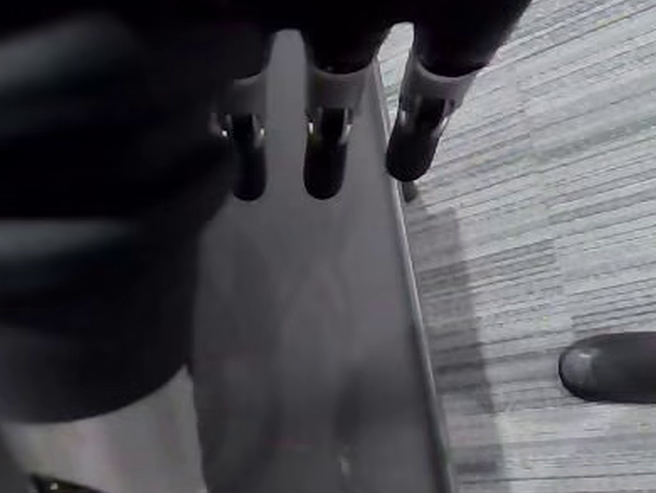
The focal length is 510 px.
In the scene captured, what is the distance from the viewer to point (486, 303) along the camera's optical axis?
1.987ft

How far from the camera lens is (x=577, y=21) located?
0.634m

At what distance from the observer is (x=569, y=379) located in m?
0.549

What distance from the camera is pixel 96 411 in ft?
0.193

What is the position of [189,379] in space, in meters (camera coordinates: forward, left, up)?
(0.074, 0.021, -0.020)

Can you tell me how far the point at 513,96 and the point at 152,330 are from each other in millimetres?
646

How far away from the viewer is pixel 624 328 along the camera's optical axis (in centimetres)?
55.0

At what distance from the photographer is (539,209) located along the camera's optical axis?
607 millimetres

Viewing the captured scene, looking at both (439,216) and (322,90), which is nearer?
(322,90)

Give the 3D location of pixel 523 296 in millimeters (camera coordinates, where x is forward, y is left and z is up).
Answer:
(592, -210, -57)

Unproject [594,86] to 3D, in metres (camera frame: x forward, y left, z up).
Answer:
(0.612, -0.274, 0.163)

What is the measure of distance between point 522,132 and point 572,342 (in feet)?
0.780

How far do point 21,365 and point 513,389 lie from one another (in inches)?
23.22

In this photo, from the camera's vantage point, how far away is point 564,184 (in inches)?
23.71

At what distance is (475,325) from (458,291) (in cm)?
4.3

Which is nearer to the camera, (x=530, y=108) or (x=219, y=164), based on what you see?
(x=219, y=164)

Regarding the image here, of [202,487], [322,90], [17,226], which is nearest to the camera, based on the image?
[17,226]

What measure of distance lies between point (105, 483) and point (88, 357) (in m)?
0.020

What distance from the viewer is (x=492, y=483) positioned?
1.843ft

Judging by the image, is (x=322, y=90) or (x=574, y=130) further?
(x=574, y=130)

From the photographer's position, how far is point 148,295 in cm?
5.9

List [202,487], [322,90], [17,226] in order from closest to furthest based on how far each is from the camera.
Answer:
[17,226] → [202,487] → [322,90]

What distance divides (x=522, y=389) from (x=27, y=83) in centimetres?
60.2
